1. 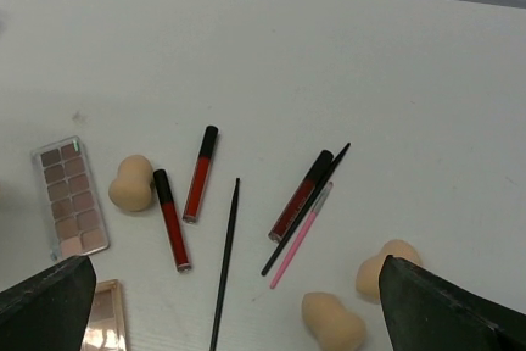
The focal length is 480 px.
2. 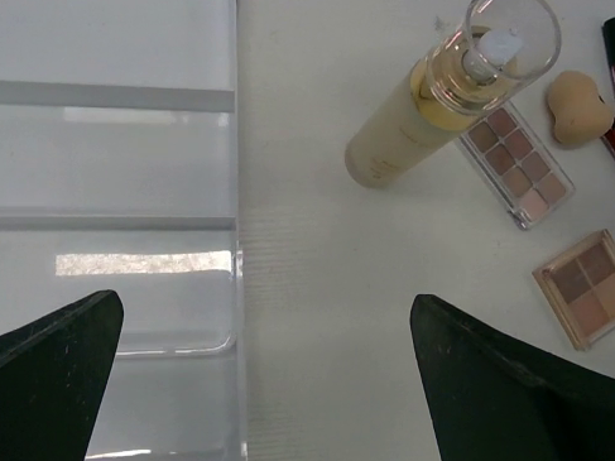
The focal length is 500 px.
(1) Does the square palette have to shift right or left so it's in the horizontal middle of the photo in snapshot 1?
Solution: right
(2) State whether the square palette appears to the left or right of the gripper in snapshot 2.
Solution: right
